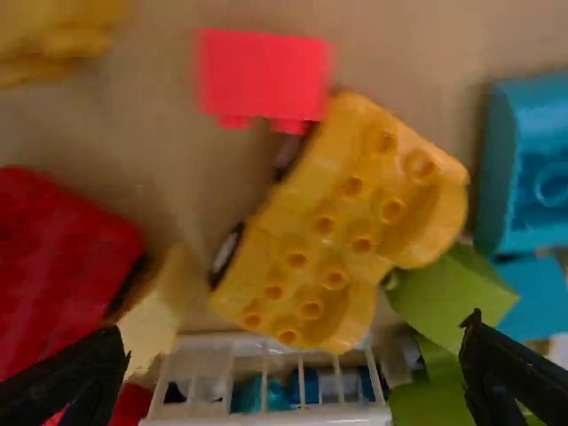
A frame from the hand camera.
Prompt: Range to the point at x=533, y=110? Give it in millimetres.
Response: 101 millimetres.

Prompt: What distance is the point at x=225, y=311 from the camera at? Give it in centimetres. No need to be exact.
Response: 13 centimetres.

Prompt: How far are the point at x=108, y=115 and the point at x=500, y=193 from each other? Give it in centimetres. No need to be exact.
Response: 14 centimetres.

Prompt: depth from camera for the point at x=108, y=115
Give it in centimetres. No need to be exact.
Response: 12 centimetres.

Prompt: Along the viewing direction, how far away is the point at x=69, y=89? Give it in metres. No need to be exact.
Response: 0.12 metres.

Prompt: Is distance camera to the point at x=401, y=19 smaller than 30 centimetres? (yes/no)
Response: Yes.

